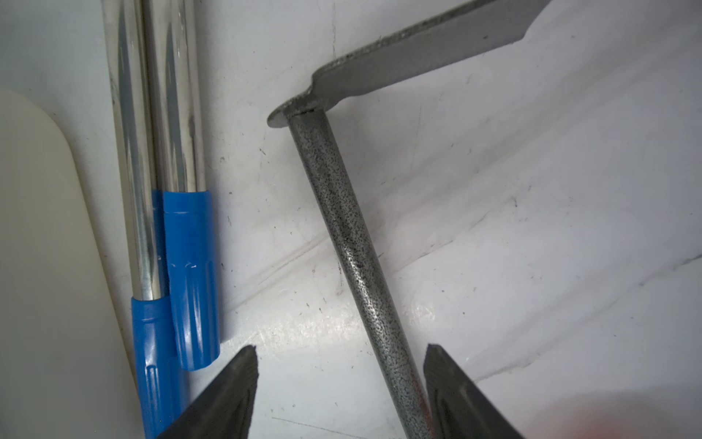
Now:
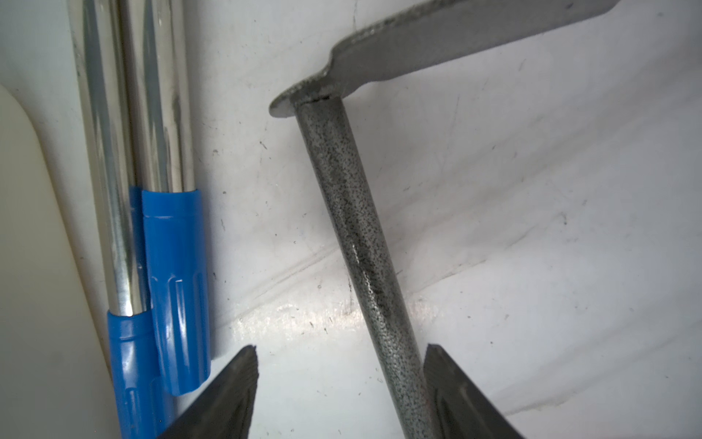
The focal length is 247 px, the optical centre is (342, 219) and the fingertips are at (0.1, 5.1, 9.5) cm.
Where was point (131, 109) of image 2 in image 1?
[154, 126]
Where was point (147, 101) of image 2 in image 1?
[168, 119]
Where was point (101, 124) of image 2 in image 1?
[130, 141]
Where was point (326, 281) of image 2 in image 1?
[319, 266]
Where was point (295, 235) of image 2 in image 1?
[291, 227]
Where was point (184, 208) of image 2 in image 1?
[197, 205]
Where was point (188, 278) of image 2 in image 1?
[200, 268]
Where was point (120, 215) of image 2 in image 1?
[144, 213]
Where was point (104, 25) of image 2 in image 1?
[134, 60]
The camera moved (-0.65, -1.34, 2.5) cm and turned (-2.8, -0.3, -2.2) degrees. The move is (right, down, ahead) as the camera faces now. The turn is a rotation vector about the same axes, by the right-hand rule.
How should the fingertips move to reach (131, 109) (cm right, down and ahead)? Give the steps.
Match in image 1: (154, 126)
Lens distortion: small
With the camera's turn undone = (154, 126) rotated by (2.8, 0.3, 2.2) degrees = (156, 105)
Disparity in x = 156 - 131 = 25 px
Pixels from centre = 156 - 342 = -186 px
Depth = (focal length · move right - pixels from centre · move ahead) / disparity = (247 · (-0.65) - (-186) · 2.5) / 25 = (-160.55 - (-465)) / 25 = 304.45 / 25 = 12.2 cm
Right of the camera ≈ -10.5 cm
Down from the camera ≈ -5.1 cm
From the fingertips = (right, down, depth) - fingertips = (-10.5, -5.1, 12.2) - (0.1, 5.1, 9.5) = (-10.6, -10.2, 2.7) cm
Is that point where the fingertips would close? no
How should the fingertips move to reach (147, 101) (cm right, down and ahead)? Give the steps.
Match in image 1: (168, 119)
Lens distortion: small
With the camera's turn undone = (168, 119) rotated by (2.8, 0.3, 2.2) degrees = (170, 98)
Disparity in x = 170 - 147 = 23 px
Pixels from centre = 170 - 342 = -172 px
Depth = (focal length · move right - pixels from centre · move ahead) / disparity = (247 · (-0.65) - (-172) · 2.5) / 23 = (-160.55 - (-430)) / 23 = 269.45 / 23 = 11.7 cm
Right of the camera ≈ -9.2 cm
Down from the camera ≈ -5.2 cm
From the fingertips = (right, down, depth) - fingertips = (-9.2, -5.2, 11.7) - (0.1, 5.1, 9.5) = (-9.3, -10.3, 2.2) cm
Is that point where the fingertips would close? no
